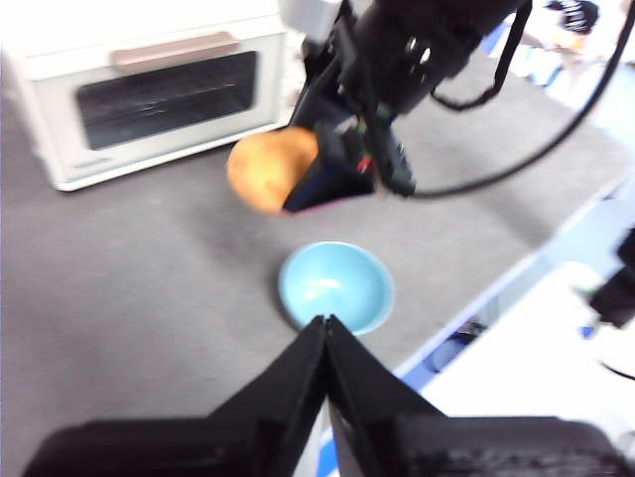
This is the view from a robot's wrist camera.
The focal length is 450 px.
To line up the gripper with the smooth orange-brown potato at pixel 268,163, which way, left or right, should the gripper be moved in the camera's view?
left
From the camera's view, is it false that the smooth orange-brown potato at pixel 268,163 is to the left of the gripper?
no
